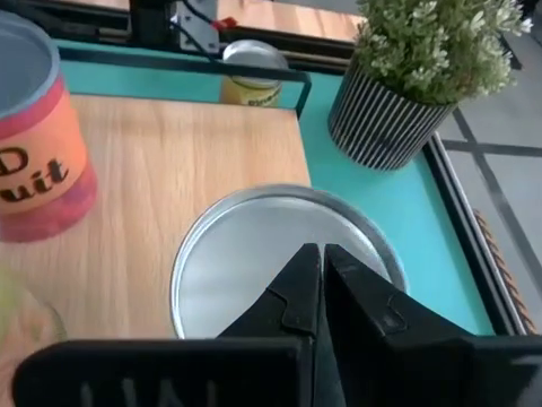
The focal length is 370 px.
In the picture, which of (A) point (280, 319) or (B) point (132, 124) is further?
(B) point (132, 124)

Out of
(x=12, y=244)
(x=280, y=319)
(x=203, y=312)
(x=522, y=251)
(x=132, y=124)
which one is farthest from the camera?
(x=522, y=251)

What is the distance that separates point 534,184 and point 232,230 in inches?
80.68

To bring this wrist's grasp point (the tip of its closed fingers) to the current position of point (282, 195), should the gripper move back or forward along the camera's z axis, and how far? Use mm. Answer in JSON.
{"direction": "forward", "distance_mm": 21}

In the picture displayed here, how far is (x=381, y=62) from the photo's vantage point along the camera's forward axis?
0.334 metres

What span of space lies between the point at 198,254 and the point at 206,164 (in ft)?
0.420

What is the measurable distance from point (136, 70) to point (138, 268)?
341 millimetres

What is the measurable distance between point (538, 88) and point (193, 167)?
8.878 feet

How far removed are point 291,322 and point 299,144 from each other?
20.7cm

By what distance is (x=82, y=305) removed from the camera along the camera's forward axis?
0.587 ft

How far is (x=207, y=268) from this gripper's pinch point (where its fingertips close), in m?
0.037

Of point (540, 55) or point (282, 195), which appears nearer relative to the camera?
point (282, 195)

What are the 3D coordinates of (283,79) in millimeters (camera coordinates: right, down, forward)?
(13, -122, 362)

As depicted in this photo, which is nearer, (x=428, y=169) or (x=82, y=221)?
(x=82, y=221)

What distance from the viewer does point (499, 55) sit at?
0.320m

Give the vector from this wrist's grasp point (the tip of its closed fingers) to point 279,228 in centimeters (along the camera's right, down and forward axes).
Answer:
(-1.4, -0.9, 1.7)

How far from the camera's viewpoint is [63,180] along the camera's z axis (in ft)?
0.562

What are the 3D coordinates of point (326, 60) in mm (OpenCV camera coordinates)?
(84, -213, 543)

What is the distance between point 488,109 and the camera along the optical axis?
77.37 inches

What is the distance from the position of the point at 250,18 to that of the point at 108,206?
474 mm

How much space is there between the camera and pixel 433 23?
0.308 meters

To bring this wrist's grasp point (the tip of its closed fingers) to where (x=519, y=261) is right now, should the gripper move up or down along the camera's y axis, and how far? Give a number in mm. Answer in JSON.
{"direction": "down", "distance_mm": 221}

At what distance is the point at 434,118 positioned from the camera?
1.250ft

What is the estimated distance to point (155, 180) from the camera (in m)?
0.223

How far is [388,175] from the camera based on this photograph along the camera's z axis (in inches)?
18.01

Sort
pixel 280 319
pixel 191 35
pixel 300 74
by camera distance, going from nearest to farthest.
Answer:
pixel 280 319 < pixel 300 74 < pixel 191 35

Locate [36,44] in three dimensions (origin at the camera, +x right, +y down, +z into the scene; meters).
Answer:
(-0.094, -0.064, 0.153)
